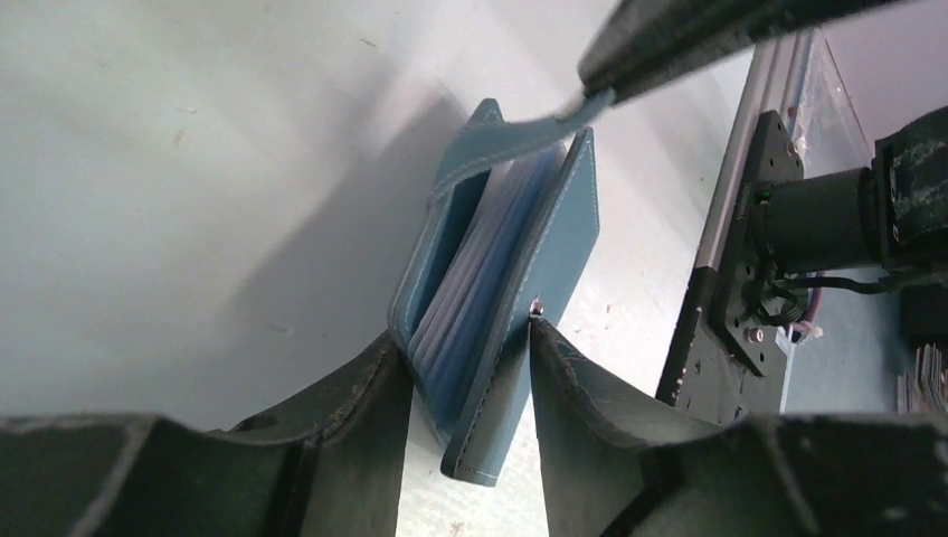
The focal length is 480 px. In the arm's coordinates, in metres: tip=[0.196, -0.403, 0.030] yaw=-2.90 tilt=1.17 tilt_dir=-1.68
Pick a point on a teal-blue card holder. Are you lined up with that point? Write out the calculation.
Teal-blue card holder: at (503, 280)
Where the gripper would land if it went straight down: (431, 330)
Offset right in the picture ≈ -0.009 m (measured parallel to the ground, though from here the point appears right of the landing spot)
Offset up in the picture ≈ 0.011 m
Picture right, in the arm's axes = (cos(yaw), sin(yaw)) = (cos(-2.90), sin(-2.90)) = (-0.971, -0.239)
Picture up, in the arm's axes = (-sin(yaw), cos(yaw)) = (0.239, -0.971)
Move = offset right × picture right + offset up × picture up = -0.009 × (-0.971, -0.239) + 0.011 × (0.239, -0.971) = (0.011, -0.009) m
Target = tip + move = (0.196, -0.403) + (0.011, -0.009) = (0.207, -0.412) m
Length of the move = √(0.011² + (-0.009)²) = 0.014 m
Lined up (within 0.02 m)? 0.014 < 0.02, so yes
